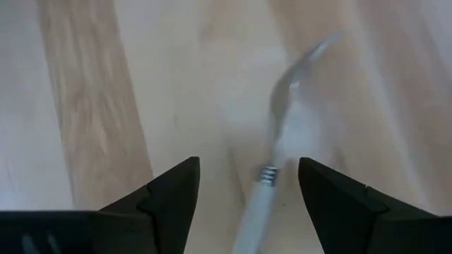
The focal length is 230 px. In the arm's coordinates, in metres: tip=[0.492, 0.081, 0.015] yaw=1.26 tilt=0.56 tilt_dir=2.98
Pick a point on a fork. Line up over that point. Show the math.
Fork: at (278, 147)
Spot straight below the gripper: (251, 167)
Offset right in the image ≈ 0.015 m
Offset up in the image ≈ 0.010 m
Image right, in the arm's axes = (cos(yaw), sin(yaw)) = (cos(1.26), sin(1.26)) = (0.306, 0.952)
Image up, in the arm's axes = (-sin(yaw), cos(yaw)) = (-0.952, 0.306)
Move = offset right × image right + offset up × image up = 0.015 × (0.306, 0.952) + 0.010 × (-0.952, 0.306) = (-0.005, 0.017) m
New position = tip + move = (0.492, 0.081) + (-0.005, 0.017) = (0.487, 0.098) m
Distance to move = √((-0.005)² + 0.017²) = 0.018 m
Lined up before the move (within 0.02 m)? 0.018 < 0.02, so yes
